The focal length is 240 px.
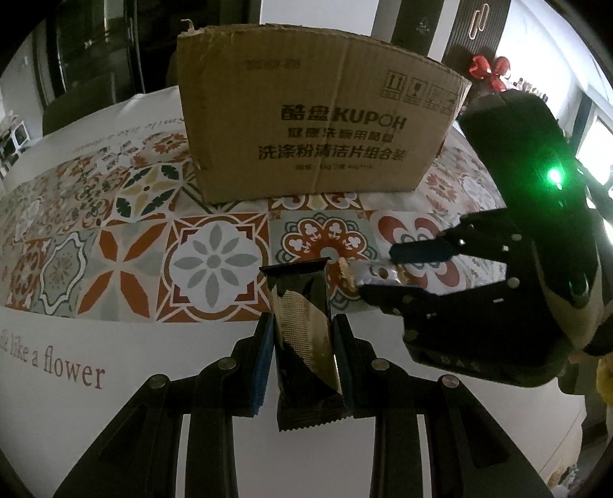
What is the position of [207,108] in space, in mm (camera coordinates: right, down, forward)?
(-63, -92, 124)

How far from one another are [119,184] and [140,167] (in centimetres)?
3.5

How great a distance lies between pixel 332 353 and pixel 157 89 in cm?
170.4

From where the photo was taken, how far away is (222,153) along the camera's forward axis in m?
0.158

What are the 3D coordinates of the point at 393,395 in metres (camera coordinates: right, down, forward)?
(0.028, 0.046, 0.061)

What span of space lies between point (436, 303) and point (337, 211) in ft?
0.437

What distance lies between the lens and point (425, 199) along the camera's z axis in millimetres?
252

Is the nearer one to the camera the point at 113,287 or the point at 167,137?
the point at 113,287

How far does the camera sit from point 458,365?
0.240 ft

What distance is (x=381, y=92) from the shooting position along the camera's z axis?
0.458 ft

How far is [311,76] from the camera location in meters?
0.123

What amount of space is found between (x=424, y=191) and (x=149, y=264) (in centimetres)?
30.2

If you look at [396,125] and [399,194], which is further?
[399,194]

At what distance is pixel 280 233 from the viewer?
195 millimetres

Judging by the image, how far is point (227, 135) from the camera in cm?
14.6

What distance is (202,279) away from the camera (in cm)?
16.2

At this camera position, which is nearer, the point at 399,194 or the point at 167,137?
the point at 399,194

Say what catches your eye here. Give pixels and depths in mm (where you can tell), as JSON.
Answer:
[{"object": "red ornament", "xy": [487, 70]}, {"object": "packet", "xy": [377, 273], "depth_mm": 176}, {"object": "tiled-pattern tablecloth", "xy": [113, 238], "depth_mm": 171}, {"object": "brown cardboard box", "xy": [317, 133], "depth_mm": 164}]
